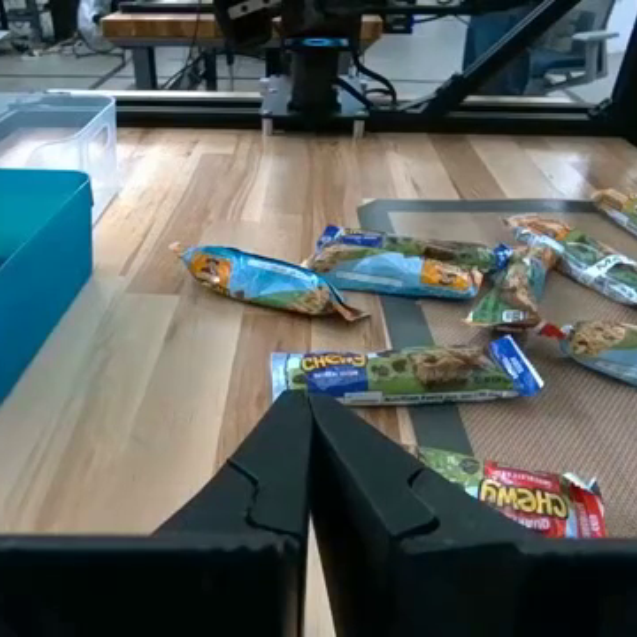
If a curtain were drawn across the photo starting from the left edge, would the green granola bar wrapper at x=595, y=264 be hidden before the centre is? no
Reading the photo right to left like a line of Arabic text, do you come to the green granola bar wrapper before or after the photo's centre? before
